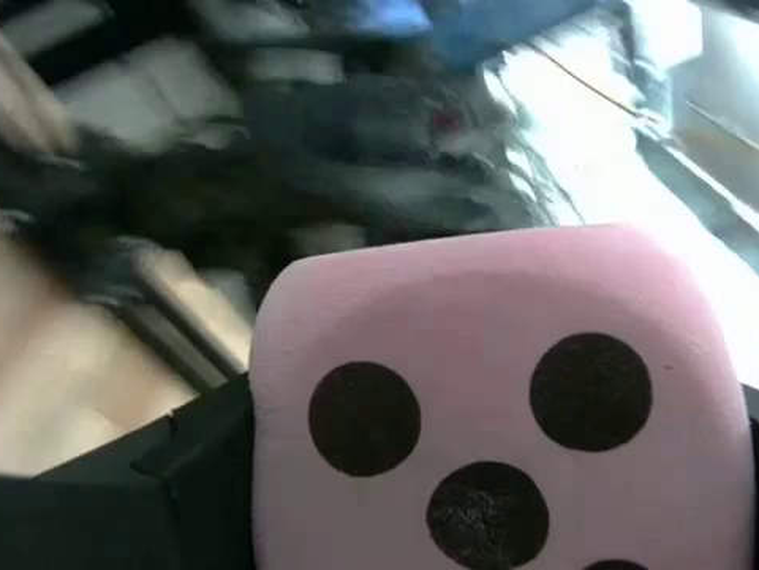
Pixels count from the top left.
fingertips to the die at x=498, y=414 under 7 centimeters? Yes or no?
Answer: yes
